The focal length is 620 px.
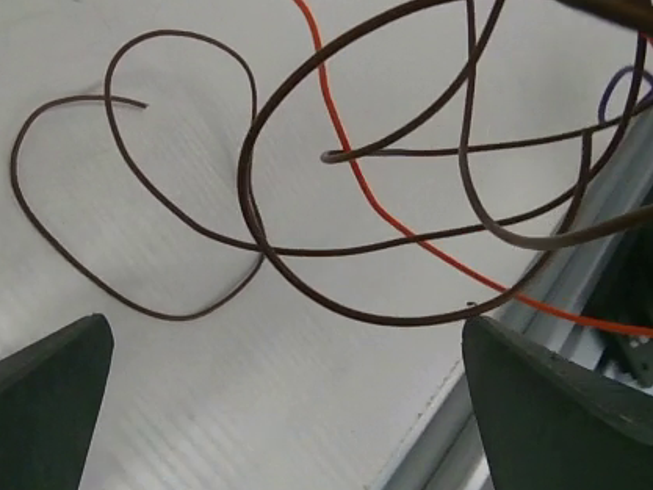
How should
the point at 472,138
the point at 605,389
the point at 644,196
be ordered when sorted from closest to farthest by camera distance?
the point at 605,389 < the point at 472,138 < the point at 644,196

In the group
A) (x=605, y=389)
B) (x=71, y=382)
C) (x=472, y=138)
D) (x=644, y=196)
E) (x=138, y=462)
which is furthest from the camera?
(x=644, y=196)

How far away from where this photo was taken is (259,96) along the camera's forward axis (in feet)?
0.88

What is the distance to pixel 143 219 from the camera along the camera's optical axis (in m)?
0.22

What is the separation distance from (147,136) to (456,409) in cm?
19.1

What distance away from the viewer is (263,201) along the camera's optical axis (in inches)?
10.04

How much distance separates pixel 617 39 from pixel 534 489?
492 millimetres

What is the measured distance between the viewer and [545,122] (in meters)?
0.41

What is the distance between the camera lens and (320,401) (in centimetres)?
25.0

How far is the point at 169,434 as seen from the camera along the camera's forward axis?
8.16 inches

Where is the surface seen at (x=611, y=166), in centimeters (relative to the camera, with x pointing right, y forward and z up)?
(20.6, 45.8, 5.7)

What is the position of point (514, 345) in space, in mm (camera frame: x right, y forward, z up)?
(37, 122, -20)

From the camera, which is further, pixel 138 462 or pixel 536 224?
pixel 536 224

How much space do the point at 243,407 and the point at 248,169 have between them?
0.10 metres

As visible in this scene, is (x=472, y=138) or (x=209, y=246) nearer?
(x=209, y=246)

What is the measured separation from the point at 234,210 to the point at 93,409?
12.2 cm

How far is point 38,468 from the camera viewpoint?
0.346 feet

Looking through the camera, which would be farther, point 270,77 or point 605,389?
point 270,77

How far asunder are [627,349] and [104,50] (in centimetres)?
34.3

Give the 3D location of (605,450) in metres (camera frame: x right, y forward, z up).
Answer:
(0.038, 0.085, -0.028)

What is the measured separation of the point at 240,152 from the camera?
25.3 cm

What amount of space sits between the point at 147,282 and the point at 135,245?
1.4 centimetres

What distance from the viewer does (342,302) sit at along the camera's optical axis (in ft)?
0.88
